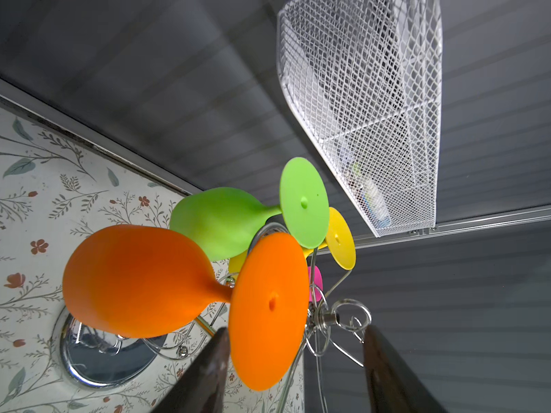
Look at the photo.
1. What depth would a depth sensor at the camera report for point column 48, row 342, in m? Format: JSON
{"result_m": 0.306}
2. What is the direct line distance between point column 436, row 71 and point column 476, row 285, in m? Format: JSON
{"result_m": 0.754}
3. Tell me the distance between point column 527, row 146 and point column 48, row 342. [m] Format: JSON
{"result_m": 0.786}
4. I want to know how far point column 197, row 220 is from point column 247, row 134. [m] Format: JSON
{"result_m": 0.207}
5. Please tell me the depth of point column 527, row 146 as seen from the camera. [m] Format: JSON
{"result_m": 0.387}
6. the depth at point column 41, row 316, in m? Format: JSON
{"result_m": 0.306}
